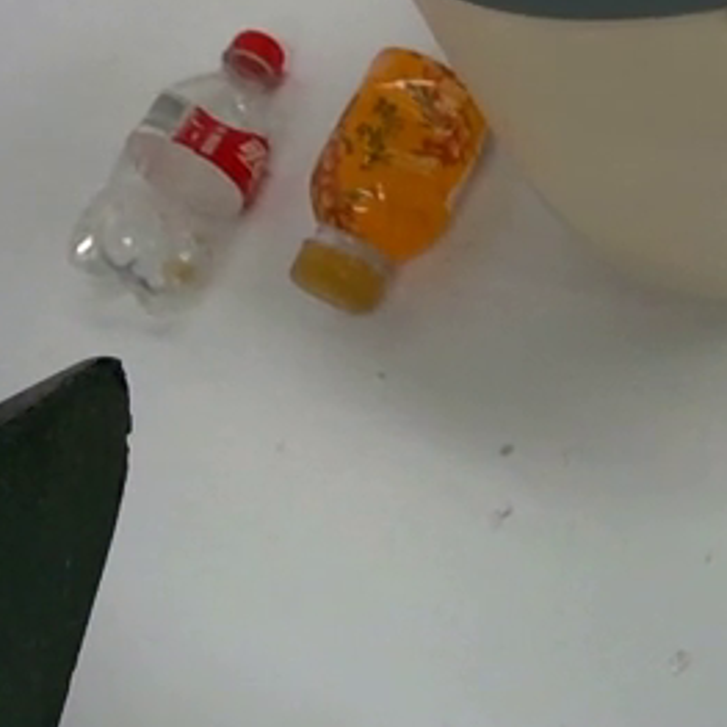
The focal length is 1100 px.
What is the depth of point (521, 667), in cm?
41.4
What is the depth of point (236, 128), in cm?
54.4
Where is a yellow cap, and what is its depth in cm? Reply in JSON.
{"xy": [333, 275], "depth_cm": 48.4}
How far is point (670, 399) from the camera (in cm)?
44.6
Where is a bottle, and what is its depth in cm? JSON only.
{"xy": [192, 164], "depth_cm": 51.9}
